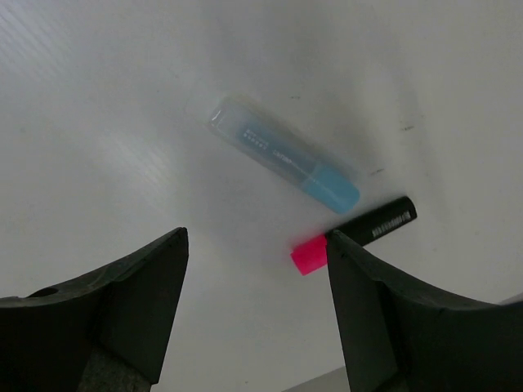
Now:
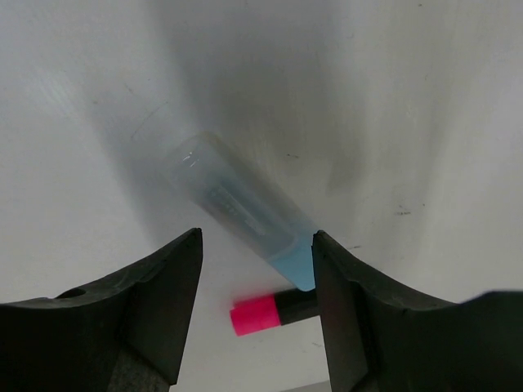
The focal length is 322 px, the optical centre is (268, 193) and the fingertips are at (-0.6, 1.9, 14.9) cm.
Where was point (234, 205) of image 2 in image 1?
[262, 141]
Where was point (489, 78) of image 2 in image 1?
out of view
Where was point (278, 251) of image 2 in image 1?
[307, 175]
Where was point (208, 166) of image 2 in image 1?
[235, 116]
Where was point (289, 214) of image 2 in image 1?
[311, 149]
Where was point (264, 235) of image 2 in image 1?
[291, 163]
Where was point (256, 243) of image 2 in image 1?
[287, 173]
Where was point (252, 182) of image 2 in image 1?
[269, 122]
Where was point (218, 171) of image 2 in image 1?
[243, 119]
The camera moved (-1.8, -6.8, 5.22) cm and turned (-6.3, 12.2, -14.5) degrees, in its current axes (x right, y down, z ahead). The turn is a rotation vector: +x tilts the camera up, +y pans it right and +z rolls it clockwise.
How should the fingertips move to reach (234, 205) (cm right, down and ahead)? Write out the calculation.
Same point in image 1: (262, 141)
Lens distortion: small
Corrected for the turn = (262, 141) rotated by (6.3, -12.2, 14.5) degrees = (210, 94)
Shift in y = 94 - 205 = -111 px
Pixels from centre = 94 - 193 = -99 px
Depth = (focal length * move down - pixels from centre * move ahead) / shift = (322 * (-6.8) - (-99) * 5.22) / (-111) = (-2189.6 - (-516.78)) / (-111) = -1672.82 / (-111) = 15.1 cm
Right of the camera = (x - centre x) * depth / focal length = (234 - 268) * 15.1 / 322 = -1.6 cm
Down from the camera = (y - centre y) * depth / focal length = (205 - 193) * 15.1 / 322 = 0.6 cm
From the fingertips = (right, down, depth) - fingertips = (-1.6, 0.6, 15.1) - (-0.6, 1.9, 14.9) = (-1.0, -1.3, 0.2) cm
If I closed now, would that point be between the fingertips? maybe
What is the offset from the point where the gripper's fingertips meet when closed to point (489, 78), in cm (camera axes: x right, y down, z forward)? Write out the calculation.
Same point in image 1: out of view, so can't triangulate
Depth ≈ 13.1 cm
Right of the camera ≈ 9.1 cm
Down from the camera ≈ -4.8 cm
From the fingertips = (right, down, depth) - fingertips = (9.1, -4.8, 13.1) - (-0.6, 1.9, 14.9) = (9.7, -6.7, -1.8) cm
If I closed now, would that point be between the fingertips? no
